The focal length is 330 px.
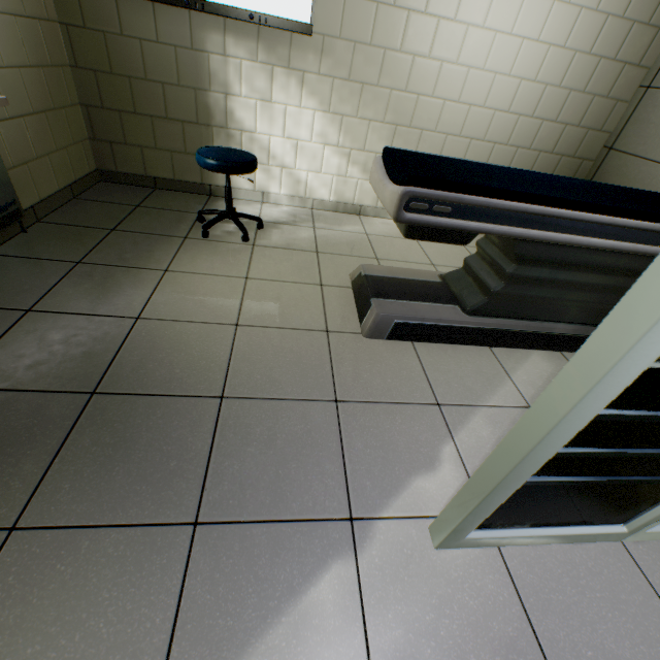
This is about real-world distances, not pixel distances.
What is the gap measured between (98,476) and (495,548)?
1.35 m

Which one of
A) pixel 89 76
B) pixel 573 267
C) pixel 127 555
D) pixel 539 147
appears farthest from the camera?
pixel 539 147

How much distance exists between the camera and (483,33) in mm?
2660

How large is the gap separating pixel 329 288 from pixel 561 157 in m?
2.94

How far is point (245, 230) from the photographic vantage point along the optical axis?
2533 mm

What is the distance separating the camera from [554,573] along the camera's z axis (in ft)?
3.56

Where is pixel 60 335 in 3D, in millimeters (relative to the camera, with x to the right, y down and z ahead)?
(-1260, 27, 1542)

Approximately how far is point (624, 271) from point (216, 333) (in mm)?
2360

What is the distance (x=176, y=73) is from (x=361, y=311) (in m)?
2.49

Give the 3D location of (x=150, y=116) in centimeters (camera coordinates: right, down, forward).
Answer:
(-153, -182, 281)

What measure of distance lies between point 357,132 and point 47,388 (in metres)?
3.00

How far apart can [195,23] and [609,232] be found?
10.3 ft

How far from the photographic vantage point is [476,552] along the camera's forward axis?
3.61 ft

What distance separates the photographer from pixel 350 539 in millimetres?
1067

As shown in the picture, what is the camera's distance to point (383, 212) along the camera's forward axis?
138 inches

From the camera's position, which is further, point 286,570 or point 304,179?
point 304,179

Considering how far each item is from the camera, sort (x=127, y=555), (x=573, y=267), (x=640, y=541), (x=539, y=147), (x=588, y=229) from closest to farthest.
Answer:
(x=127, y=555) → (x=640, y=541) → (x=588, y=229) → (x=573, y=267) → (x=539, y=147)

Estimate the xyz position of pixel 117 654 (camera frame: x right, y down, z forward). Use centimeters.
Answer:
(-51, 78, 79)

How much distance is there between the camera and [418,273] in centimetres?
233

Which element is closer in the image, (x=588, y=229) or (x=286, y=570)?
(x=286, y=570)

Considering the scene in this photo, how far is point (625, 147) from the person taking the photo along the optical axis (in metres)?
3.07

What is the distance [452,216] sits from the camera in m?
1.58

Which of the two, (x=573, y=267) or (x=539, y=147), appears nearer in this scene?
(x=573, y=267)
